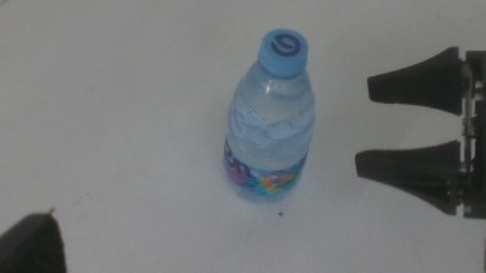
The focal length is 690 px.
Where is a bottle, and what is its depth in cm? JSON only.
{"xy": [271, 119], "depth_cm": 47.8}
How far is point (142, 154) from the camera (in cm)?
58.6
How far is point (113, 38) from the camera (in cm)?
66.9
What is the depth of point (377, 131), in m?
0.60
